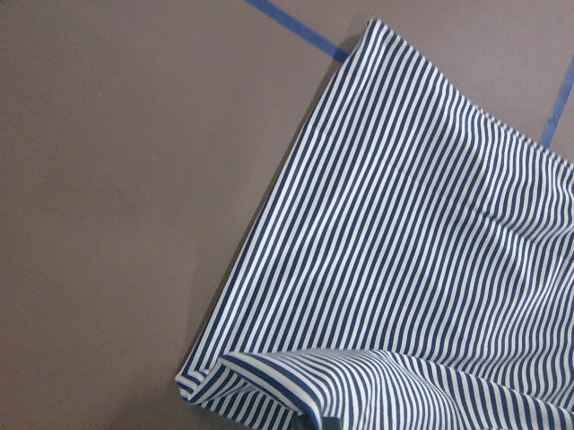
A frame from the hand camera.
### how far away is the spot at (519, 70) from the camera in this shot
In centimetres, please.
36 centimetres

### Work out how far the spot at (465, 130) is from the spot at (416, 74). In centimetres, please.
6 centimetres

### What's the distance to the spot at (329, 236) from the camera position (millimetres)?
300 millimetres

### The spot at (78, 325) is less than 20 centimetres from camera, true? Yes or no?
no

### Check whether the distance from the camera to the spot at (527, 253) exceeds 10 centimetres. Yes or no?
yes

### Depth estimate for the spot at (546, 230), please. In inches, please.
14 inches

